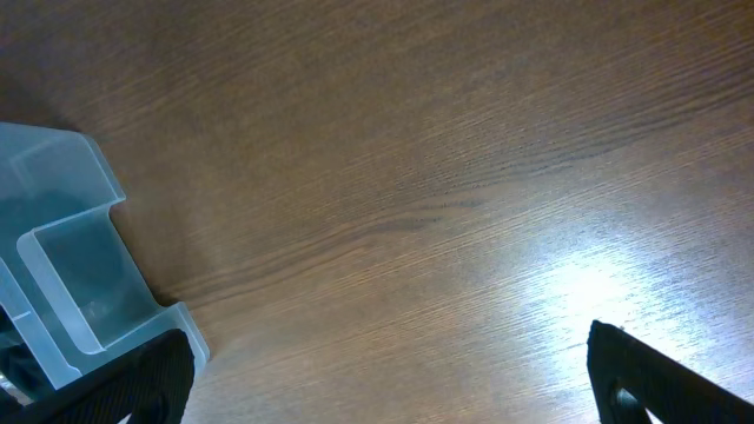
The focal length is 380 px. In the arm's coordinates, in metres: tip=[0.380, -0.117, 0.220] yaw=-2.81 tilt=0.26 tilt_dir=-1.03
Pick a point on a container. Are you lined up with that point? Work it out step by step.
Container: at (85, 312)
Where the gripper would land: (390, 205)
Error right in the image ≈ -0.207 m
Error up in the image ≈ -0.065 m
Image right, in the arm's axes = (cos(yaw), sin(yaw)) = (cos(-2.81), sin(-2.81)) = (-0.946, -0.326)
Image up, in the arm's axes = (-sin(yaw), cos(yaw)) = (0.326, -0.946)
Move = error right × image right + error up × image up = -0.207 × (-0.946, -0.326) + (-0.065) × (0.326, -0.946) = (0.175, 0.129) m
Target = tip + move = (0.380, -0.117) + (0.175, 0.129) = (0.555, 0.012) m
Length of the move = √(0.175² + 0.129²) = 0.217 m
Lined up (within 0.02 m)? 0.217 ≥ 0.02, so no
